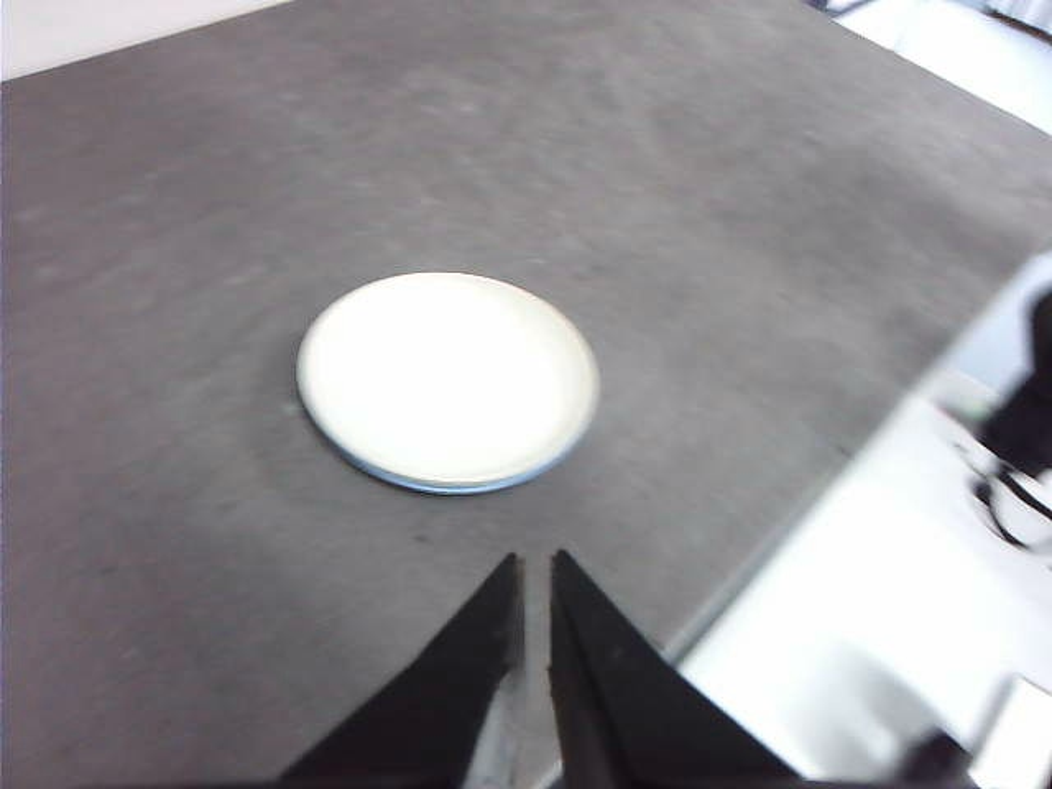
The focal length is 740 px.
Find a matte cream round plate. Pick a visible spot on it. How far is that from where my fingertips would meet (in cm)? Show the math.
Where the fingertips would meet: at (544, 574), depth ≈ 12.3 cm
Matte cream round plate: at (451, 382), depth ≈ 54.9 cm
Forward = object depth - fingertip depth = 54.9 - 12.3 = 42.6 cm
Right of the fingertips ≈ -6.5 cm
Down from the fingertips ≈ -3.9 cm
Straight-line distance = √(forward² + right² + down²) = √(42.6² + (-6.5)² + (-3.9)²) = 43.3 cm
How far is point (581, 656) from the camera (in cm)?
8.9
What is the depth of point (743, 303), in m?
0.652
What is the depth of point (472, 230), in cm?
66.5
